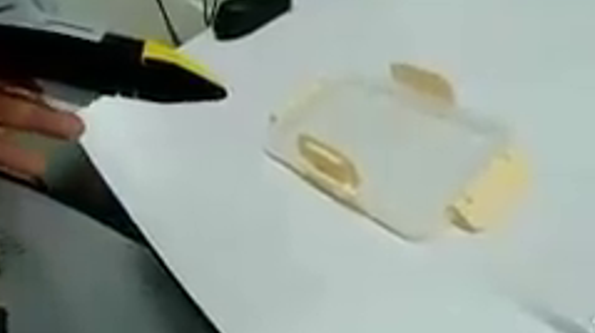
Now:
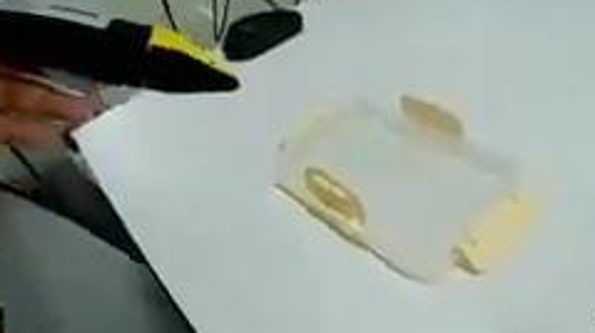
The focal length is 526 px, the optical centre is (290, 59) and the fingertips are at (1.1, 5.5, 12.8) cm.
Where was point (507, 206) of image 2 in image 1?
[499, 166]
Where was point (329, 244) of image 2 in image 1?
[324, 208]
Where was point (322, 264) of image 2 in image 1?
[317, 228]
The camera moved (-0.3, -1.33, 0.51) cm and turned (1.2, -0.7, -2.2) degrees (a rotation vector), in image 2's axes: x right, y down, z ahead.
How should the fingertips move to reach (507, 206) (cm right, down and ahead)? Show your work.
Same point in image 1: (499, 166)
Lens distortion: too large to triangulate
Depth ≈ 30.6 cm
Right of the camera ≈ 13.8 cm
Down from the camera ≈ 9.4 cm
Offset = (right, down, depth) − fingertips = (13.8, 9.4, 30.6) − (1.1, 5.5, 12.8) = (12.7, 3.9, 17.8) cm
Would the fingertips close on that exact spot? no
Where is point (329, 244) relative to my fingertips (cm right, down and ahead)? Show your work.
Same point in image 1: (324, 208)
Lens distortion: too large to triangulate
Depth ≈ 32.6 cm
Right of the camera ≈ 2.5 cm
Down from the camera ≈ 12.1 cm
Offset = (right, down, depth) − fingertips = (2.5, 12.1, 32.6) − (1.1, 5.5, 12.8) = (1.4, 6.6, 19.8) cm
Would the fingertips close on that exact spot? no
